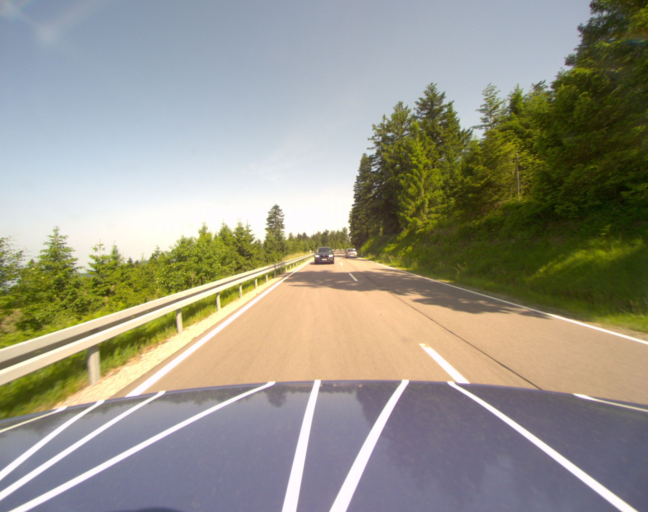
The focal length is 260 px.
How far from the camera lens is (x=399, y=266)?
22064mm

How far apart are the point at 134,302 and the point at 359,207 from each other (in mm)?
63127

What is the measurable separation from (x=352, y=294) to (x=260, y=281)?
203 inches

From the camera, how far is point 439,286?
37.6 feet

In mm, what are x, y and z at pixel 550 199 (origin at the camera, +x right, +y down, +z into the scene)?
(8878, -2209, 10399)

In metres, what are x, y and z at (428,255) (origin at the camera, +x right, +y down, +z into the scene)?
(8.48, -0.06, 21.50)

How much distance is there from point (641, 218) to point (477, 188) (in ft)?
38.5

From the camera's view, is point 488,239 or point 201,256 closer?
point 488,239

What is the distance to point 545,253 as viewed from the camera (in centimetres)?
1070

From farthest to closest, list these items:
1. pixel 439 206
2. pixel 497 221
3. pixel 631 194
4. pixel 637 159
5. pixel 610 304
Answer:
1. pixel 439 206
2. pixel 497 221
3. pixel 631 194
4. pixel 637 159
5. pixel 610 304

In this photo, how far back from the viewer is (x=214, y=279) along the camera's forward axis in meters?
26.3

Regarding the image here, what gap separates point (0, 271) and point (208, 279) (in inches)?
764

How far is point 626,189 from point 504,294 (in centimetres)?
520

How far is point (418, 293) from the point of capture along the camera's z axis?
9.47 metres

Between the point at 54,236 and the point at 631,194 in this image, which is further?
the point at 54,236

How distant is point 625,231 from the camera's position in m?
8.68

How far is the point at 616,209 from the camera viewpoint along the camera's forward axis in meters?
9.45

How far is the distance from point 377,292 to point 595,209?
873cm

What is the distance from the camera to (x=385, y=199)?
126 ft

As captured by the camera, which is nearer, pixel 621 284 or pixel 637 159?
pixel 621 284

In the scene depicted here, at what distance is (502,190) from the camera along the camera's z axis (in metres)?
18.5

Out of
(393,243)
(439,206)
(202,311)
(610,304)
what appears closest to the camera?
(202,311)

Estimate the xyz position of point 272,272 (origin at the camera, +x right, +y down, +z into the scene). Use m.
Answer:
(-2.83, 0.87, 13.94)
